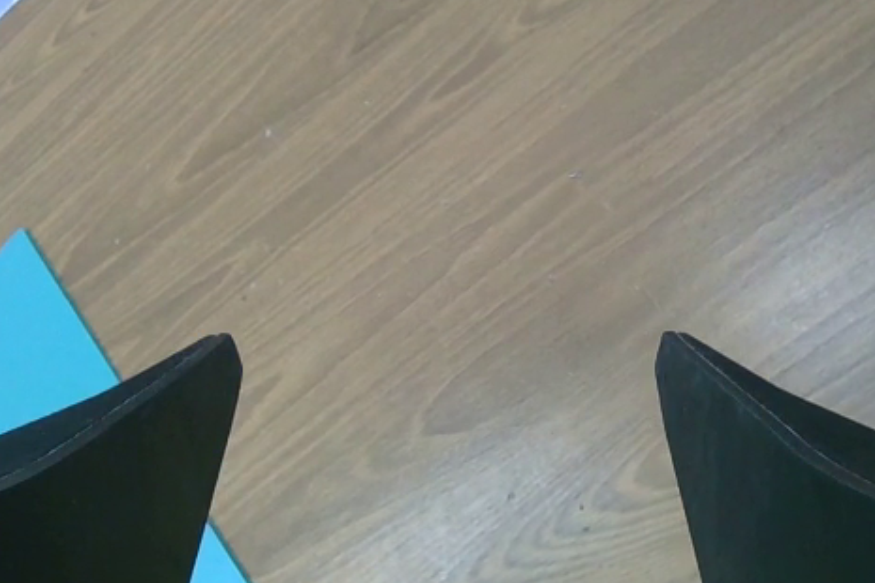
What is the separation between the fingertips and the folder located at (0, 348)?
~44.2 cm.
